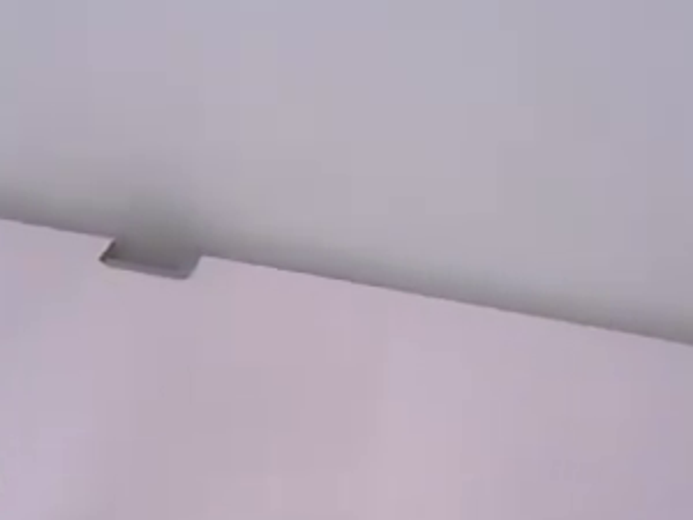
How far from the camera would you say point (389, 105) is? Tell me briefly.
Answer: The distance between the lens and point (389, 105) is 56.4 centimetres.
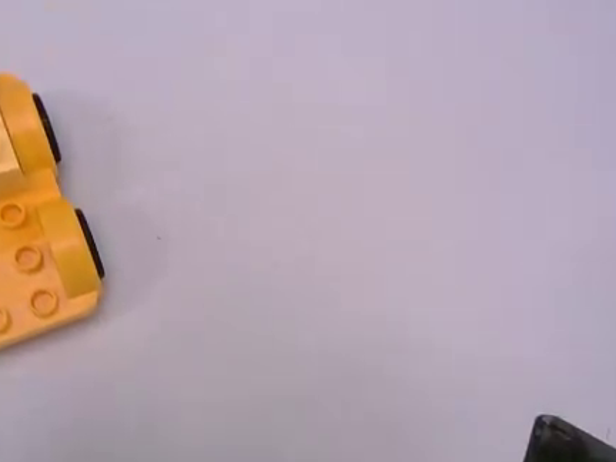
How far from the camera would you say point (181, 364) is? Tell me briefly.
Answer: The distance between the lens and point (181, 364) is 20.3 centimetres.
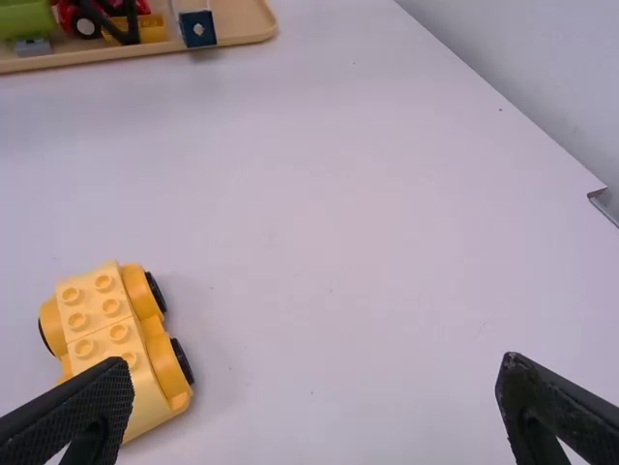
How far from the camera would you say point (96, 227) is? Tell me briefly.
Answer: The distance between the lens and point (96, 227) is 27.0 centimetres.
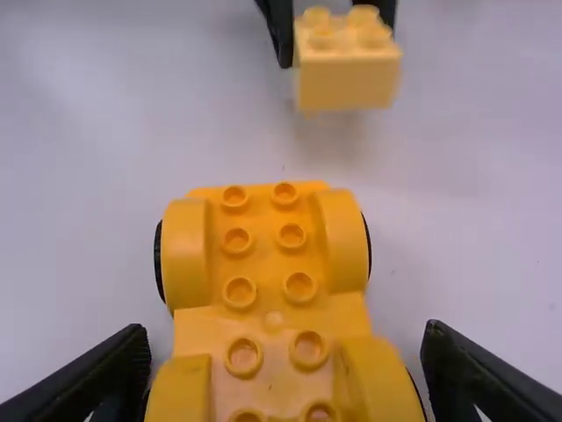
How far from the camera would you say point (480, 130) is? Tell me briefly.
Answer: The distance between the lens and point (480, 130) is 16.8 centimetres.
